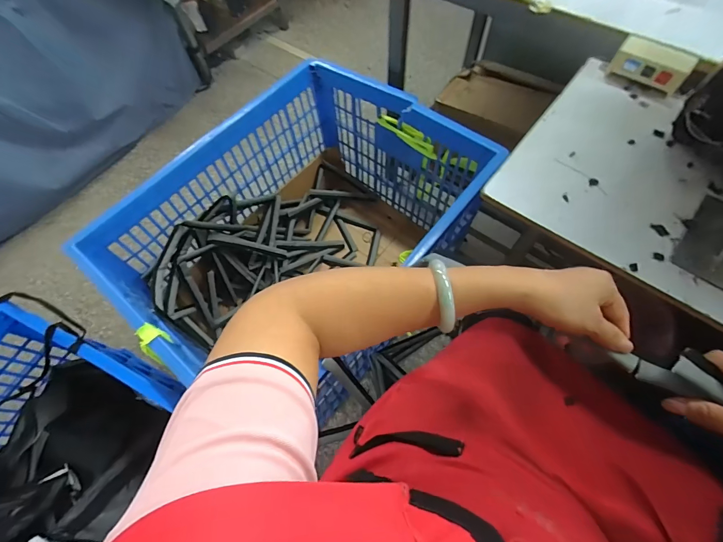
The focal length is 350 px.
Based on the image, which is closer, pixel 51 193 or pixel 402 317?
pixel 402 317

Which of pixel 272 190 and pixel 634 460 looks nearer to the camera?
pixel 634 460

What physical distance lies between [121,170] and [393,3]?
1.247 m

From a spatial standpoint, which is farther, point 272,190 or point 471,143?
point 272,190

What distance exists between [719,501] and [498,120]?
1.024m

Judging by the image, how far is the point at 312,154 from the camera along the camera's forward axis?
3.939 feet

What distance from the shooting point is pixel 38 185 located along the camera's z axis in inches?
53.31

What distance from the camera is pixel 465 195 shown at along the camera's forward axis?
2.518 feet

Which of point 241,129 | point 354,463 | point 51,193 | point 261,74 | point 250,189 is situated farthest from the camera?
point 261,74

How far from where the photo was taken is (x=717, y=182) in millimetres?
510

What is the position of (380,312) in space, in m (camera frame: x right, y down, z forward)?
(0.017, 0.037, 0.313)

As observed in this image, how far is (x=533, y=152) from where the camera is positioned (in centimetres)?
53.9

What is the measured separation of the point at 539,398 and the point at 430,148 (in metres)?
0.662

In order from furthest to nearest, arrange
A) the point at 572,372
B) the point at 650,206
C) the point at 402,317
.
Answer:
the point at 572,372, the point at 650,206, the point at 402,317

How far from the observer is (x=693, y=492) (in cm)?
48.6

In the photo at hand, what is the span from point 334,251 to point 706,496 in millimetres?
1020

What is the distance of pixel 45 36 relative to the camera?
1.160 meters

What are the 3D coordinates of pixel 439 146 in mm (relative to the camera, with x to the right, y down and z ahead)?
(205, -328, 928)

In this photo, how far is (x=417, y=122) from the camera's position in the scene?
0.912 metres

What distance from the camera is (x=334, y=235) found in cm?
126.5

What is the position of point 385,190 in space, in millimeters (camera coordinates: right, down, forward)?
(85, -286, 1244)

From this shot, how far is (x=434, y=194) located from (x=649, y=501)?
833 millimetres

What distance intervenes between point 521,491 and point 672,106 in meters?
0.623
